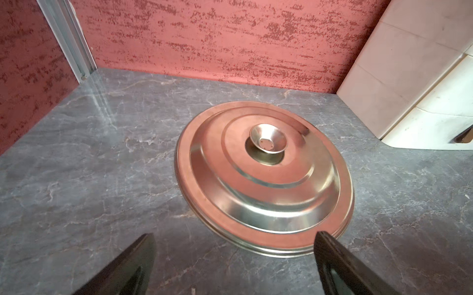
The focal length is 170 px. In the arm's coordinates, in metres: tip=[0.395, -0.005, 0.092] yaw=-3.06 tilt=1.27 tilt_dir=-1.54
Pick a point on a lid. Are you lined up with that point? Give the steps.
Lid: at (263, 174)
Where the gripper would land if lowered straight down: (221, 273)
Offset right in the image: about 0.048 m
Offset up in the image: about 0.095 m
Image right, in the arm's axes = (cos(yaw), sin(yaw)) = (cos(-3.06), sin(-3.06)) = (-0.997, -0.082)
Image up, in the arm's axes = (-sin(yaw), cos(yaw)) = (0.082, -0.997)
Move = offset right * image right + offset up * image up = 0.048 * (-0.997, -0.082) + 0.095 * (0.082, -0.997) = (-0.040, -0.099) m
New position = tip + move = (0.395, -0.005) + (-0.040, -0.099) = (0.355, -0.104) m
Length of the move = sqrt((-0.040)^2 + (-0.099)^2) = 0.107 m
Lined up (within 0.02 m)? 0.107 >= 0.02, so no
